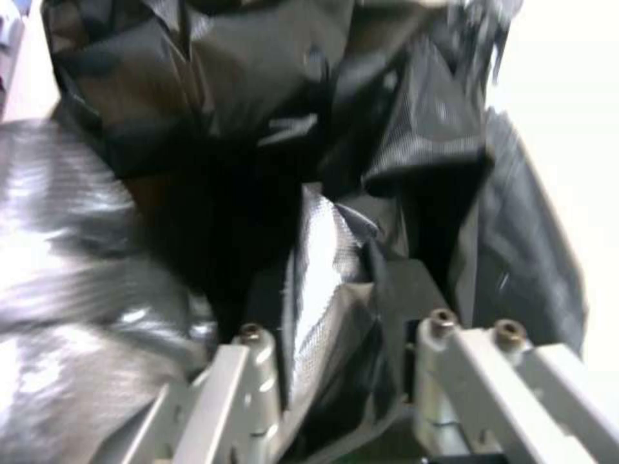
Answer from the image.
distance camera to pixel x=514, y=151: 0.238m
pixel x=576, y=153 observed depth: 0.253m
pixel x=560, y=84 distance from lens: 0.256m
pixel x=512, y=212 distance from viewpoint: 0.232m
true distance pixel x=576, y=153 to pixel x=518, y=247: 0.089m
